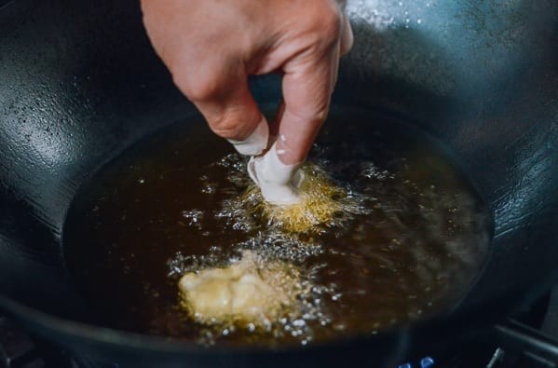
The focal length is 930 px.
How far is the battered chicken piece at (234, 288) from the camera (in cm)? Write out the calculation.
Endpoints: (177, 284), (303, 292)
Actual size ~ 5.2 cm
Size in pixels = sqrt((303 - 177)**2 + (292 - 284)**2) = 126 px
Distance from the camera = focal length * actual size / size in pixels = 930 * 5.2 / 126 = 38.4 cm
